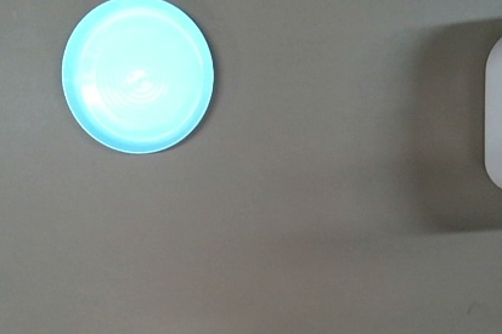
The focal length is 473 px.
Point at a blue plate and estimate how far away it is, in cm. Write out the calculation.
Pixel: (138, 74)
Opposite edges: (61, 74), (214, 74)
Size in the image = 214 - 61 = 153 px
True size ≈ 18.7 cm
Distance from the camera = focal length × true size / size in the image = 473 × 18.7 / 153 = 57.8 cm
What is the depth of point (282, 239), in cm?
61.9
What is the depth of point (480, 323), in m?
0.63
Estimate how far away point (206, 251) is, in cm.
62.6
